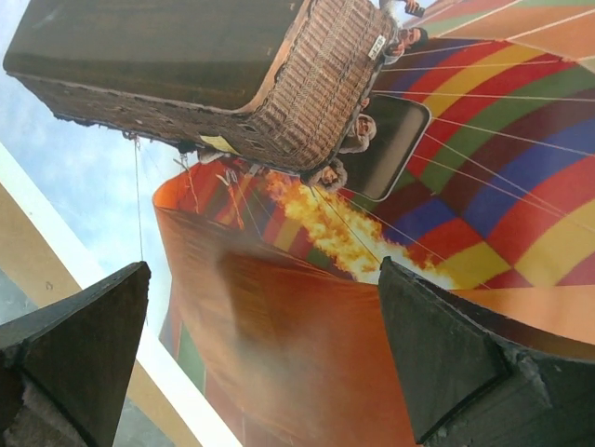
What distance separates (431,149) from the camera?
16.0cm

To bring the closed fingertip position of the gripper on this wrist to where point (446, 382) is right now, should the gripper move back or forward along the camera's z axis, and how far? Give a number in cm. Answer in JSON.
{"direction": "back", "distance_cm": 5.3}

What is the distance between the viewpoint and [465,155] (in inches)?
6.18

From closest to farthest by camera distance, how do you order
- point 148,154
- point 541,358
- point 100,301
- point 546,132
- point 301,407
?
point 541,358
point 100,301
point 546,132
point 301,407
point 148,154

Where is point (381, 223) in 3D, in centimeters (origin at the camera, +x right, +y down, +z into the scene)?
(3.3, 0.0, 16.4)

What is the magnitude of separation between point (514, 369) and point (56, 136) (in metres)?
0.23

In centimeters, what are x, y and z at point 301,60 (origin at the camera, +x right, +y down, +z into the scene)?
(0.2, -7.0, 17.4)

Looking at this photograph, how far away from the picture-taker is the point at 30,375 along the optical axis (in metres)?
0.07

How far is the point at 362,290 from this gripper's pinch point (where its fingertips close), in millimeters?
44

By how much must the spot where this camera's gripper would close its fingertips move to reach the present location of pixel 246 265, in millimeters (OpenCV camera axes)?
(-10, 2, 29)

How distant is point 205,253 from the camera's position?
0.18 metres

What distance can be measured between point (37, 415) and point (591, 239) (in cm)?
17.1

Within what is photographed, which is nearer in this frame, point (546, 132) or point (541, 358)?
point (541, 358)

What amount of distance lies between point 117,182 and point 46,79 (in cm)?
7.5

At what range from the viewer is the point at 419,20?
6.38 inches

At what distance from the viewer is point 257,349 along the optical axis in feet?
0.58

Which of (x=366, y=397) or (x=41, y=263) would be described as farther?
(x=41, y=263)

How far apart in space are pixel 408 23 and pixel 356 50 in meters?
0.02

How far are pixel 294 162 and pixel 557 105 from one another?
9.8 centimetres

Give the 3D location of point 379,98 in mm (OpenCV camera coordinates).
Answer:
(33, -51, 166)

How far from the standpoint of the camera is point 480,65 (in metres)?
0.16

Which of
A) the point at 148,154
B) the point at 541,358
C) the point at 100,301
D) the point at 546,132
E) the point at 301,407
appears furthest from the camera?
the point at 148,154

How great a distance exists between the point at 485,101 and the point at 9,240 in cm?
24.5

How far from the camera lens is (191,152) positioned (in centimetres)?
18.6

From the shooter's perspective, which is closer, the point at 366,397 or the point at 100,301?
the point at 100,301

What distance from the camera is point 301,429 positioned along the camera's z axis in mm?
171

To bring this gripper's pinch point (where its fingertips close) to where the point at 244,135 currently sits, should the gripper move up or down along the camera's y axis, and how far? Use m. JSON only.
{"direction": "up", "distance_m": 0.057}
